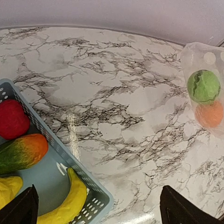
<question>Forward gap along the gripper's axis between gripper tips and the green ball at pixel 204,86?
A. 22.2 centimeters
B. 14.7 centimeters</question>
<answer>A. 22.2 centimeters</answer>
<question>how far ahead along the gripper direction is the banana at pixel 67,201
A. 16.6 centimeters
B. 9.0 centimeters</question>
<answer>B. 9.0 centimeters</answer>
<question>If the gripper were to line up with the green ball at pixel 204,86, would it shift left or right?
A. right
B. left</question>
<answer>A. right</answer>
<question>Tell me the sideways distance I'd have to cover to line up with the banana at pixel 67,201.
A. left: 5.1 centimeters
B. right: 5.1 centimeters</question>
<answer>A. left: 5.1 centimeters</answer>
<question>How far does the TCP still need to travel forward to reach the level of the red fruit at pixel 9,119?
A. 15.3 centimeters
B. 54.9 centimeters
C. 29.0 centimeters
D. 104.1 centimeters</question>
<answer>A. 15.3 centimeters</answer>
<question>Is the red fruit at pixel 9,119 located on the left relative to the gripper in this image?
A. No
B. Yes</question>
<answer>B. Yes</answer>
